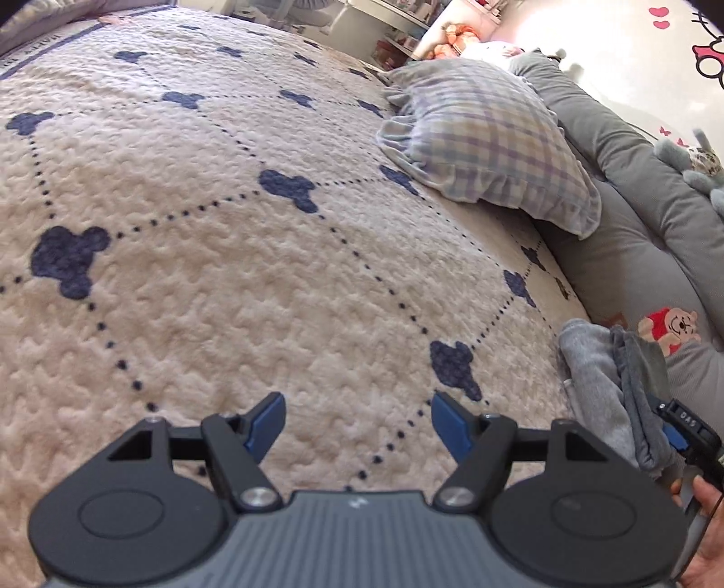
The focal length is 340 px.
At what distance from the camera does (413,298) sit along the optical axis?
0.304 meters

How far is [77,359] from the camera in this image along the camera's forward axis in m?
0.138

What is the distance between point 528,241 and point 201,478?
0.679m

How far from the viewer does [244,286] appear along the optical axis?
22.1cm

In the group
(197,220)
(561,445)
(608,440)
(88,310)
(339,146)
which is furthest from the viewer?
(339,146)

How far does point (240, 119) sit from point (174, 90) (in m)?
0.121

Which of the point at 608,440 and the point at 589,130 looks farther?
the point at 589,130

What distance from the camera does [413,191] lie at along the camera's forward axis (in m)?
0.448

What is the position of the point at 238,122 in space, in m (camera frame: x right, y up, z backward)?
(-0.143, 0.236, -0.340)

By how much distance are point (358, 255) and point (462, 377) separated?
14.2 centimetres

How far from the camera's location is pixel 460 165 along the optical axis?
0.488 meters

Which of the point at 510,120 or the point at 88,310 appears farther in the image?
the point at 510,120

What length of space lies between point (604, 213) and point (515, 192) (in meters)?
0.257

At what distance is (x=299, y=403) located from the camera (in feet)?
0.650

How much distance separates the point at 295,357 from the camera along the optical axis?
21.5 centimetres

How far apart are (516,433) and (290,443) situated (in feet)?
0.431

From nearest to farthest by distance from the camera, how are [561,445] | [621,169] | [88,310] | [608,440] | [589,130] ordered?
[561,445] < [88,310] < [608,440] < [621,169] < [589,130]

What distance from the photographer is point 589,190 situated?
548 mm

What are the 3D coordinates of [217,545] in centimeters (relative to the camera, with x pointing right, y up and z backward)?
(-2.4, -3.9, -4.5)

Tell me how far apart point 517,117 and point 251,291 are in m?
0.603

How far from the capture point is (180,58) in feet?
1.284

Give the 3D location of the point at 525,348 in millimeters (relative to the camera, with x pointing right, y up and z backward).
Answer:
(198, -36, -363)

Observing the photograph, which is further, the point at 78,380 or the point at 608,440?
the point at 608,440
